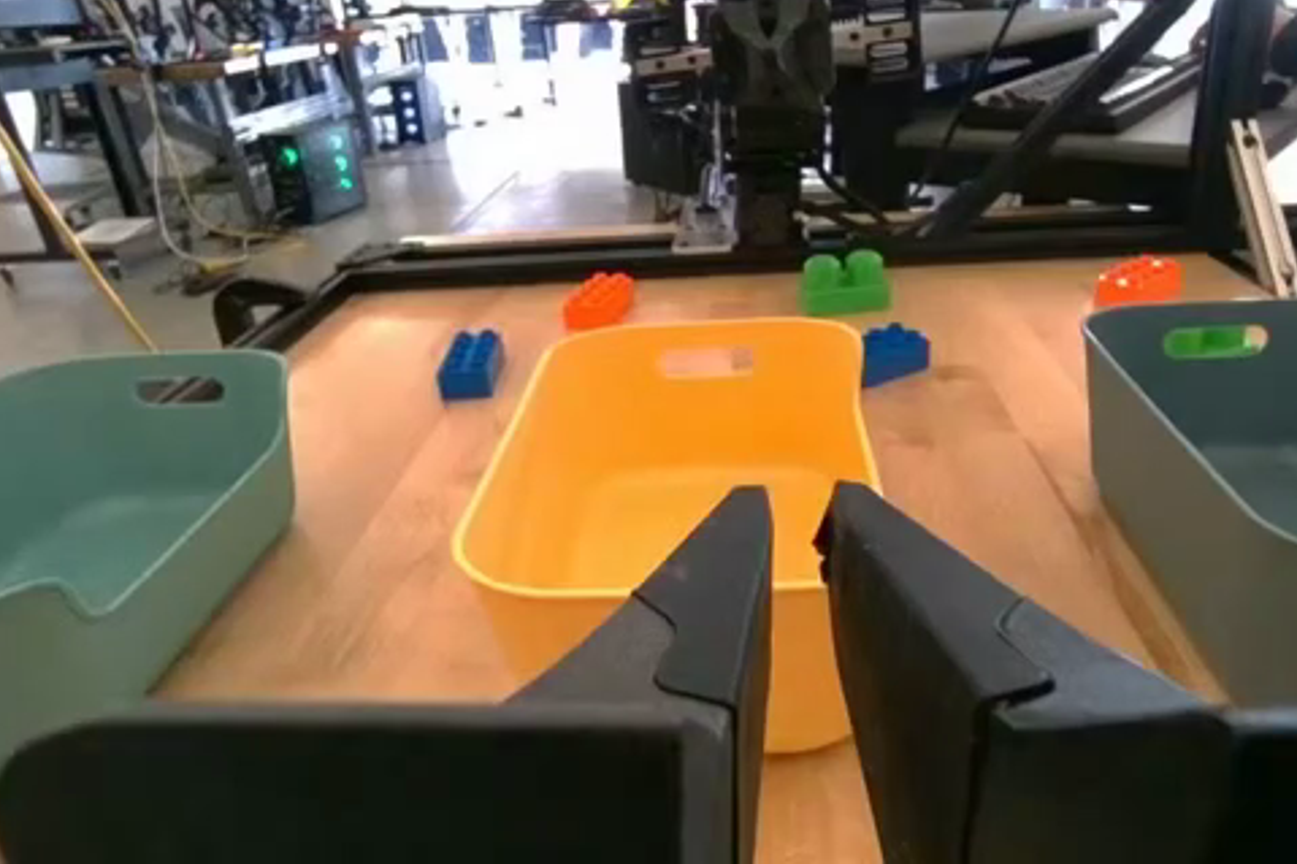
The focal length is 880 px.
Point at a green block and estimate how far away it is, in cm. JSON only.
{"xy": [846, 291], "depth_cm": 63.9}
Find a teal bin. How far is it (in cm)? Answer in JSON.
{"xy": [69, 510], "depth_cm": 42.7}
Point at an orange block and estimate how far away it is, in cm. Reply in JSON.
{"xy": [597, 304], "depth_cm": 64.6}
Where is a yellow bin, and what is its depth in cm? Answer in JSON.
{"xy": [670, 413], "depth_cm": 43.1}
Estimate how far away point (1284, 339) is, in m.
0.41
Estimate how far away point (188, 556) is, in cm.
32.9
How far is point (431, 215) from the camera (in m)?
4.55
